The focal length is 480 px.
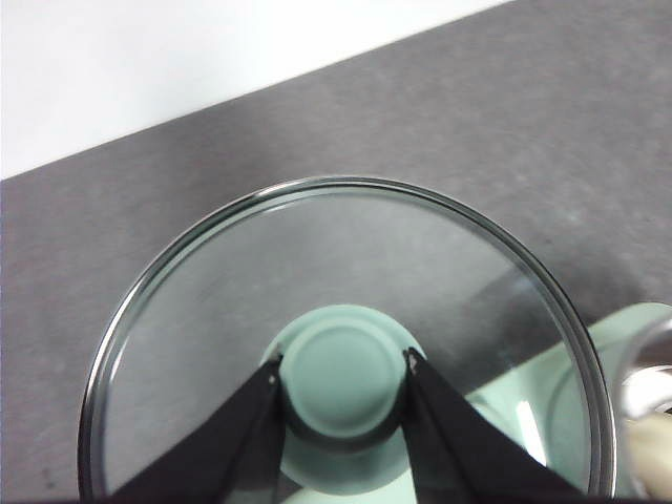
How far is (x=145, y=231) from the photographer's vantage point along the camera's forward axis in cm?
44.2

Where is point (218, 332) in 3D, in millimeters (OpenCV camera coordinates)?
(-96, 62, 368)

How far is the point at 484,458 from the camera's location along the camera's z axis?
0.245 ft

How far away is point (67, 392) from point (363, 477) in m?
0.355

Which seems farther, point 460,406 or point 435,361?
point 435,361

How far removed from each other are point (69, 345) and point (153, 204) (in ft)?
0.472

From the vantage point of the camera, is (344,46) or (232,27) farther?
(344,46)

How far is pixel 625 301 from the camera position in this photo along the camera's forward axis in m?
0.428

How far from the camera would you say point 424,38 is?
0.563 metres

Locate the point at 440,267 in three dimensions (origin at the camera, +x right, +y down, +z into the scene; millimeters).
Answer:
(85, 13, 419)

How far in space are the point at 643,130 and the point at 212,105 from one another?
18.06 inches

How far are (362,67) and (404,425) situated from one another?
0.496 meters

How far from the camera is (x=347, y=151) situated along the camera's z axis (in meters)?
0.490

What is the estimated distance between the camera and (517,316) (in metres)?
0.408

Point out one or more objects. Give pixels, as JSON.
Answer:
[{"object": "glass lid", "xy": [210, 315]}]

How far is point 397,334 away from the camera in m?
0.120

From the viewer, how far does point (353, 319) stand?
4.45 inches

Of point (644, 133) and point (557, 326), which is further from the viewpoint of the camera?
point (644, 133)
